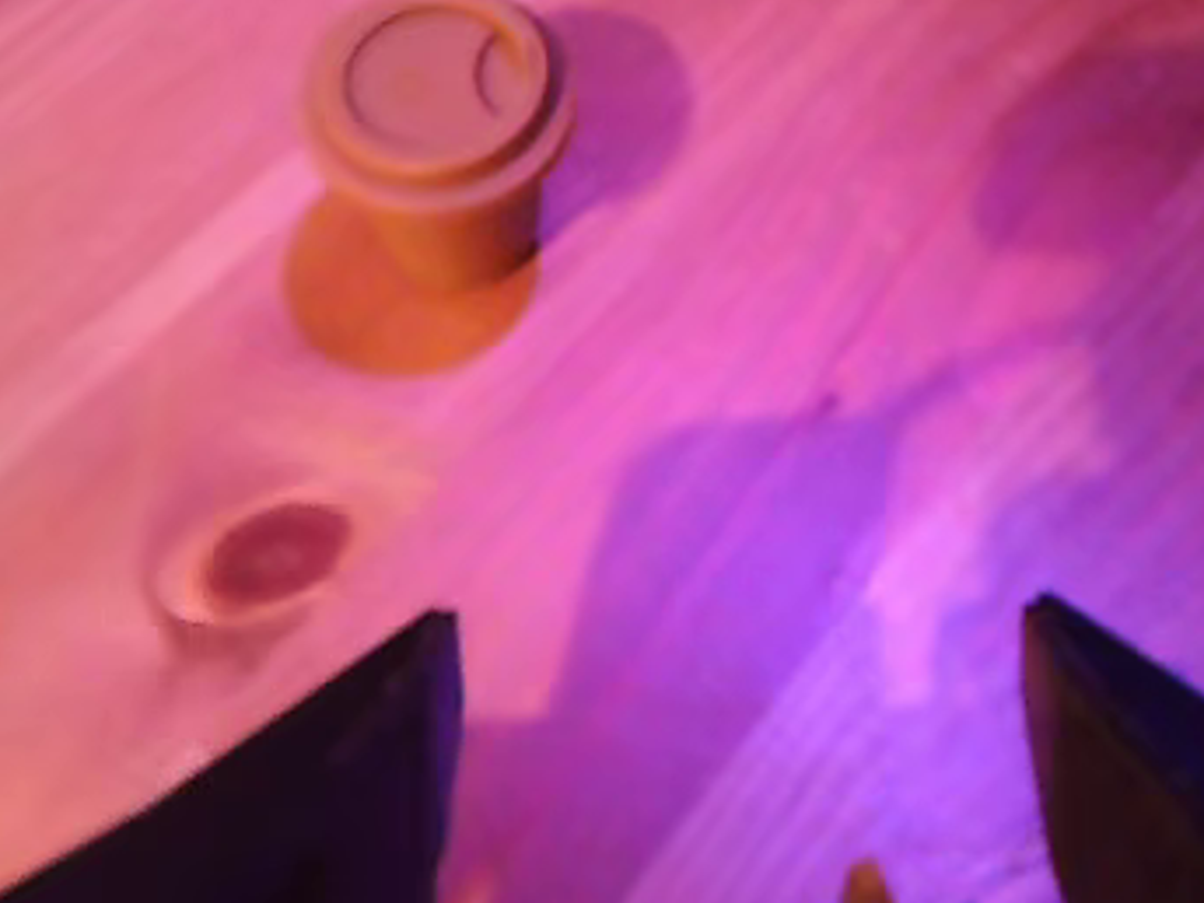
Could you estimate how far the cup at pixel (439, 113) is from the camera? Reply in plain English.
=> The distance from the camera to the cup at pixel (439, 113) is 17.5 centimetres.
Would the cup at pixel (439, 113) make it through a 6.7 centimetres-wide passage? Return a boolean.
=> true
